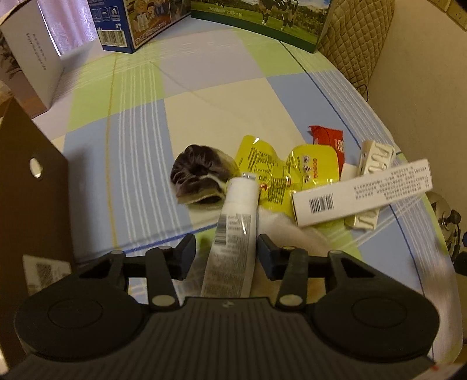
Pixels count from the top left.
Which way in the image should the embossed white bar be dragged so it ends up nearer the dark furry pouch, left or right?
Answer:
Left
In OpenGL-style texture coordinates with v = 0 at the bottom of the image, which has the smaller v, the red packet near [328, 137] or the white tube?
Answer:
The white tube
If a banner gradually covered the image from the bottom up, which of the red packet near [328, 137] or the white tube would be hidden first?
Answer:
The white tube
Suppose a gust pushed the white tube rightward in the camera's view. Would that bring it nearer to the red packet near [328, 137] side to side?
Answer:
Yes
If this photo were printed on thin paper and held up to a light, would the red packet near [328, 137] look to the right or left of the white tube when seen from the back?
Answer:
Left
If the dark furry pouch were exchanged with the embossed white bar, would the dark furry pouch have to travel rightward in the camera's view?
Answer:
Yes
